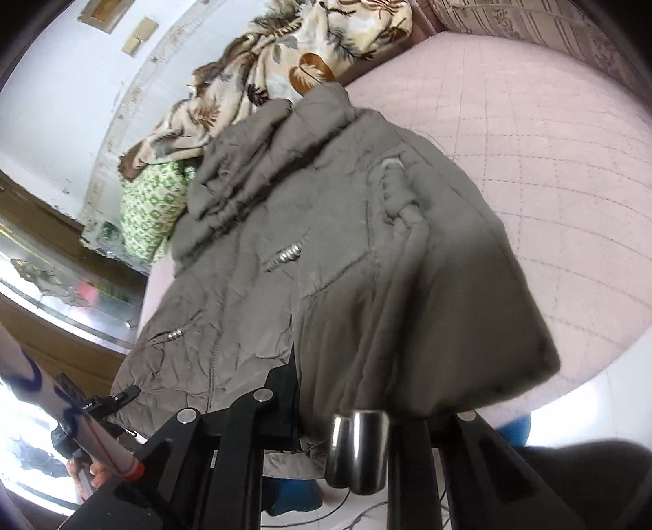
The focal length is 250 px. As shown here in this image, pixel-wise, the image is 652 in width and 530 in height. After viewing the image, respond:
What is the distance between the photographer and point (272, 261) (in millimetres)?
267

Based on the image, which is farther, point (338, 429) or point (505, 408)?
point (505, 408)

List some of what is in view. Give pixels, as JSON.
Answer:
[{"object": "pink bed", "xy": [549, 162]}]

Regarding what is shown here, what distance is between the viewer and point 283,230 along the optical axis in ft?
0.919

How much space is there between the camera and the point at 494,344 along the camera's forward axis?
0.091 metres

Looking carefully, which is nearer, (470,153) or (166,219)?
(470,153)

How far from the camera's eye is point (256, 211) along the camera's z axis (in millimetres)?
365

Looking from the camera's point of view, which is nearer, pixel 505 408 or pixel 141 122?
pixel 505 408

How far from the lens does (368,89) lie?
0.392 metres

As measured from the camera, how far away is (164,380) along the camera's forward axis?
0.277 meters

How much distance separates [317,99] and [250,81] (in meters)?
0.343

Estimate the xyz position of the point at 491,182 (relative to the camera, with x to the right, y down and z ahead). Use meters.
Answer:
(0.142, -0.082, 0.163)

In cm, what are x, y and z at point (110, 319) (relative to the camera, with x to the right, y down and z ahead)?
(-110.2, 20.2, 94.2)

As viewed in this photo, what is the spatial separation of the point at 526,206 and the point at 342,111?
0.264 m

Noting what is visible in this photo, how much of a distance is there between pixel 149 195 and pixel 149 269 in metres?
0.627

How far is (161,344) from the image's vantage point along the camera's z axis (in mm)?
331

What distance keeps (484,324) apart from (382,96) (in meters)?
0.418

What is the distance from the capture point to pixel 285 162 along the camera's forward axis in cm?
32.5
